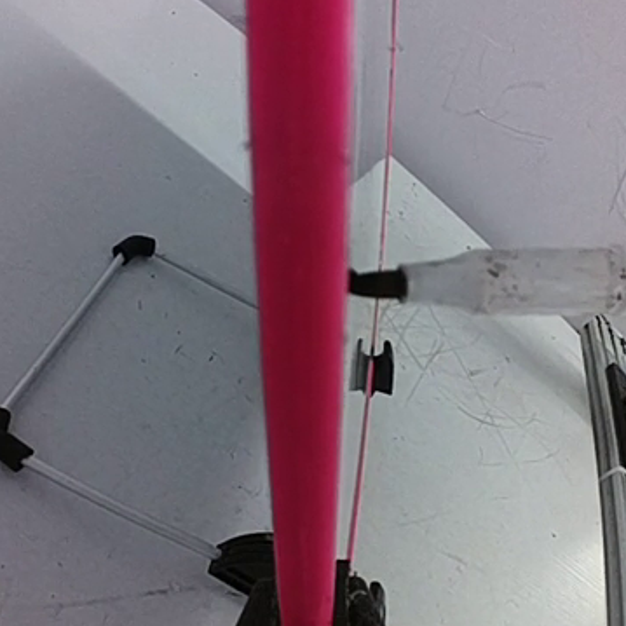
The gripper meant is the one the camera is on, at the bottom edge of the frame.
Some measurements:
sideways alignment to the whiteboard at pixel x=164, y=394 = left 6.9 centimetres
end effector to the whiteboard at pixel x=164, y=394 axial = 15.5 centimetres
